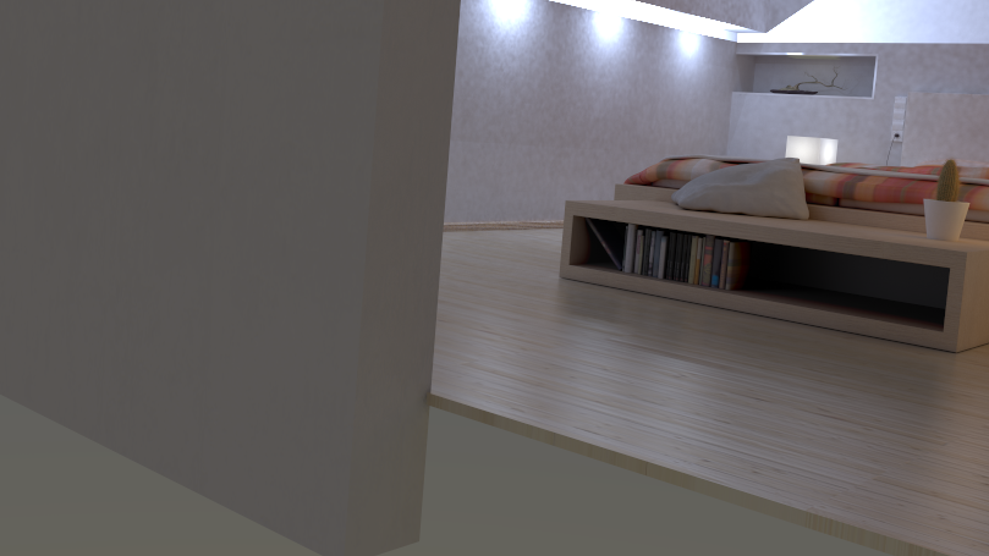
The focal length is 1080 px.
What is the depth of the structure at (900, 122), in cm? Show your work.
Opposite edges: (901, 95), (896, 143)
True size ≈ 30.7 cm
Size in the image = √((901 - 896)² + (143 - 95)²) = 48 px
Depth = focal length · true size / size in the image = 1080 · 30.7 / 48 = 690.8 cm
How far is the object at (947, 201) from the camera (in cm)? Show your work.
Opposite edges: (954, 160), (929, 239)
True size ≈ 28.0 cm
Size in the image = √((954 - 929)² + (239 - 160)²) = 83 px
Depth = focal length · true size / size in the image = 1080 · 28.0 / 83 = 364.3 cm
